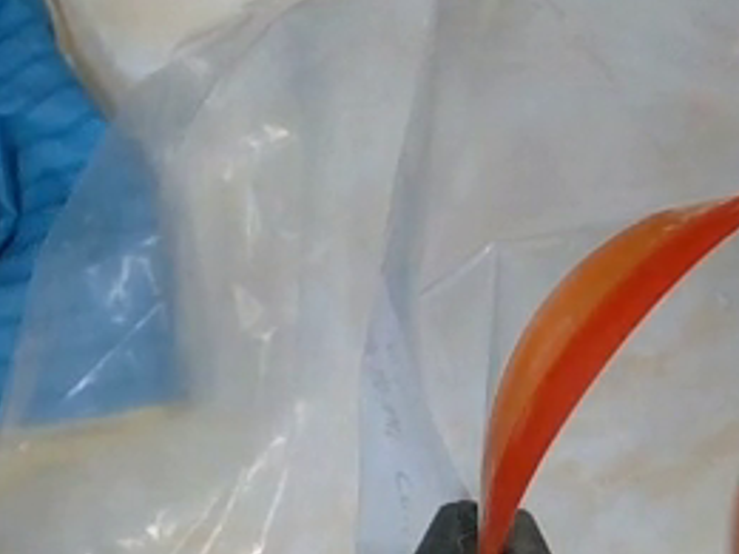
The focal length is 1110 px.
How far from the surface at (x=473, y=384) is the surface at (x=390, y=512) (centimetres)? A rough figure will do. 5 centimetres
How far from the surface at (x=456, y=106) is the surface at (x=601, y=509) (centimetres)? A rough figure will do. 13 centimetres
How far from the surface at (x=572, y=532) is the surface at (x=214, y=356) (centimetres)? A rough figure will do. 12 centimetres
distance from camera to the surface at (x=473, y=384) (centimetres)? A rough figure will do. 32 centimetres
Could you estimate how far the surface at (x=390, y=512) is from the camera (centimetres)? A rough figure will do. 33 centimetres
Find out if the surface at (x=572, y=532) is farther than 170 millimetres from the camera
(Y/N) Y
